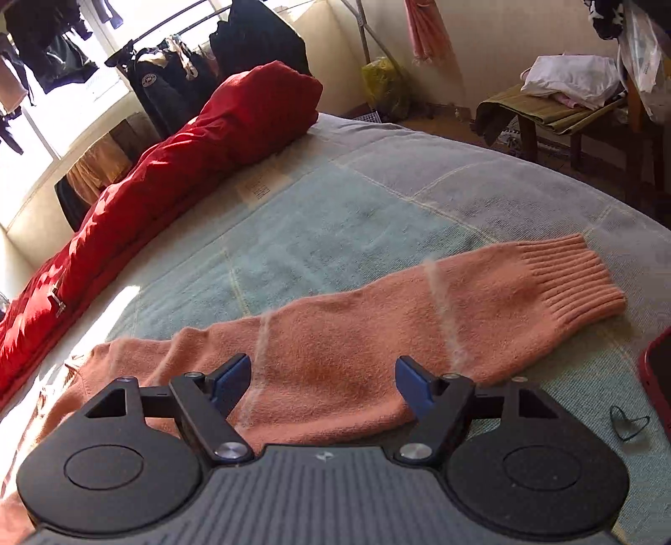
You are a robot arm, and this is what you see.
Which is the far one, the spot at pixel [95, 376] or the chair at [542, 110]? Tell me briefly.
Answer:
The chair at [542, 110].
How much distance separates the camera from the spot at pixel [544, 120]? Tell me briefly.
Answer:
About 467 mm from the camera.
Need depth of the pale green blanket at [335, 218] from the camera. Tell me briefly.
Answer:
Roughly 315 mm.
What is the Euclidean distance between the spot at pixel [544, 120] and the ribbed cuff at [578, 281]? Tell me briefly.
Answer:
Best guess: 569 mm.
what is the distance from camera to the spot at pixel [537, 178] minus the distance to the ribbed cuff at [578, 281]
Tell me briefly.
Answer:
Around 107 mm, I think.
